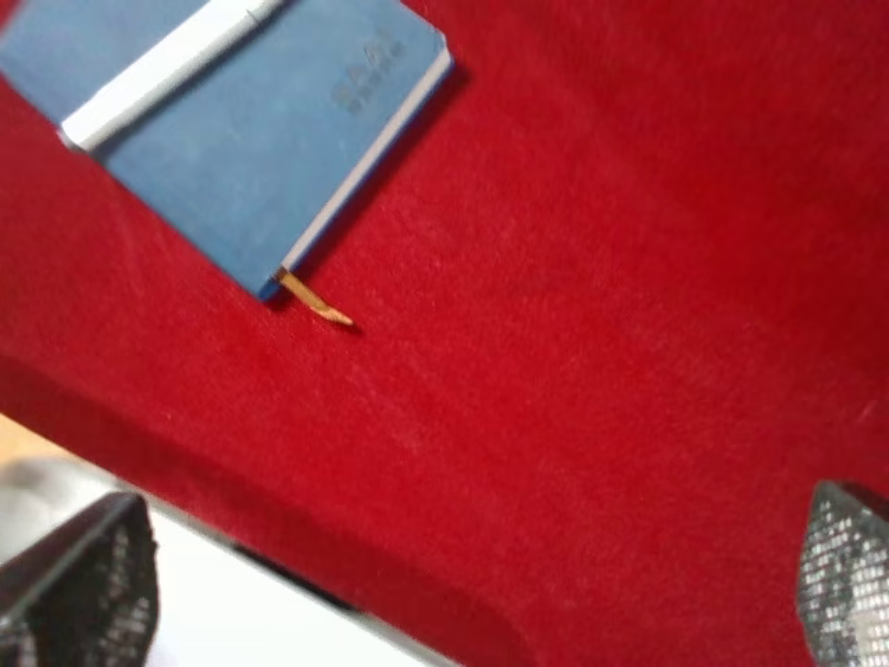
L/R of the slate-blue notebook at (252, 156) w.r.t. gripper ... Left.
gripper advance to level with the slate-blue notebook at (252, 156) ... 14 in.
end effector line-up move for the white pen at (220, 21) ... Left: 5 in, up: 2 in.
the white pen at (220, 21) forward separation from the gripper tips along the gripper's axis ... 15 in.
